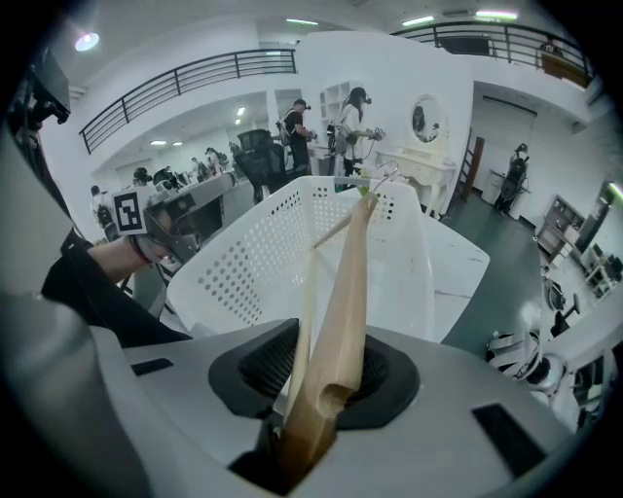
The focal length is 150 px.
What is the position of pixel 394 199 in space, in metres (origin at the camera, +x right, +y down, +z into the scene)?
(0.174, -0.098, 0.280)

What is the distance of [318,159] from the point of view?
246.3 cm

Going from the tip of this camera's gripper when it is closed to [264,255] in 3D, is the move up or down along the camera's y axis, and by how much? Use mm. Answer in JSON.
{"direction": "up", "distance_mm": 35}

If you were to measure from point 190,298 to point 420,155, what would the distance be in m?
2.421

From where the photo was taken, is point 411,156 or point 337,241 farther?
point 411,156

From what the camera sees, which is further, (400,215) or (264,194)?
(264,194)

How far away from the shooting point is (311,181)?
33.9 centimetres

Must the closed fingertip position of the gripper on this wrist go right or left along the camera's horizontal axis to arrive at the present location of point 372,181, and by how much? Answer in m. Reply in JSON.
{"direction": "right", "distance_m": 0.135}

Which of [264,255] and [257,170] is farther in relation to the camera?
[257,170]

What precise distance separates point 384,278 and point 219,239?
35.7cm

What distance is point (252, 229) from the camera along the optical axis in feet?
0.802

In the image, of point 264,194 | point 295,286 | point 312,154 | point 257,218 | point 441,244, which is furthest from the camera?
point 312,154

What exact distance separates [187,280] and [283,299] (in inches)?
8.27

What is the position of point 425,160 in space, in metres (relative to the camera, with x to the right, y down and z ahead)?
(1.384, -1.039, 1.380)

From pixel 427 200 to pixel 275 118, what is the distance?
3960 millimetres

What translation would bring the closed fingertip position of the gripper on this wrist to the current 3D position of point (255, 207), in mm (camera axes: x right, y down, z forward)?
(-92, -120, 136)

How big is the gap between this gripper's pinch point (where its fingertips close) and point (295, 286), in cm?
24.6

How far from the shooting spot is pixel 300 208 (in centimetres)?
36.0

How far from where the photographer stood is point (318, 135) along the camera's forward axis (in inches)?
108.17

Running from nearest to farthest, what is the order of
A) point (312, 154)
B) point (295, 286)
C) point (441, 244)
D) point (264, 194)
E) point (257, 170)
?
point (295, 286) → point (441, 244) → point (257, 170) → point (264, 194) → point (312, 154)

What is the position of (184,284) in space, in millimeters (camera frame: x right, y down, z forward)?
(-159, 48, 147)

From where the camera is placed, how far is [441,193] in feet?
4.604

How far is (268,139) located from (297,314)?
1.287 metres

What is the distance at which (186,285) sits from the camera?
5.86 inches

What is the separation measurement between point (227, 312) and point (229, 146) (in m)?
5.643

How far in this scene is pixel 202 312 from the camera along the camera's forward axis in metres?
0.163

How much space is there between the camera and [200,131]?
3.229m
